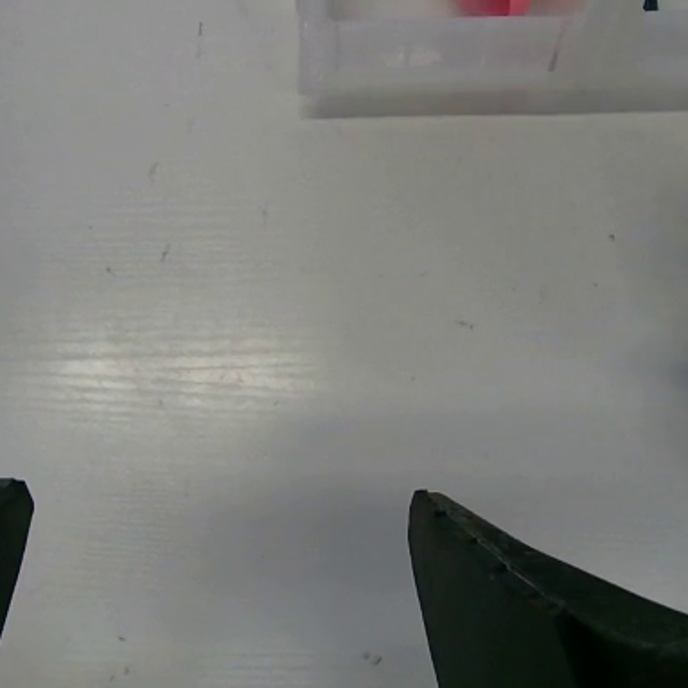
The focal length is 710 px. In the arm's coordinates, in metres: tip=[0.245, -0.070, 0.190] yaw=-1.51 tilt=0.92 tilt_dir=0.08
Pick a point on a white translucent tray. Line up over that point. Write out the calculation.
White translucent tray: at (388, 49)
Spot straight below the gripper: (240, 472)
Error right in the image ≈ 0.061 m
Error up in the image ≈ 0.173 m
Image right, in the arm's axes = (cos(yaw), sin(yaw)) = (cos(-1.51), sin(-1.51)) = (0.061, -0.998)
Image up, in the arm's axes = (-sin(yaw), cos(yaw)) = (0.998, 0.061)
Move = error right × image right + error up × image up = 0.061 × (0.061, -0.998) + 0.173 × (0.998, 0.061) = (0.176, -0.050) m
New position = tip + move = (0.245, -0.070) + (0.176, -0.050) = (0.421, -0.120) m
Distance to move = √(0.176² + (-0.050)²) = 0.183 m
Already lined up (within 0.02 m)? 0.183 ≥ 0.02, so no
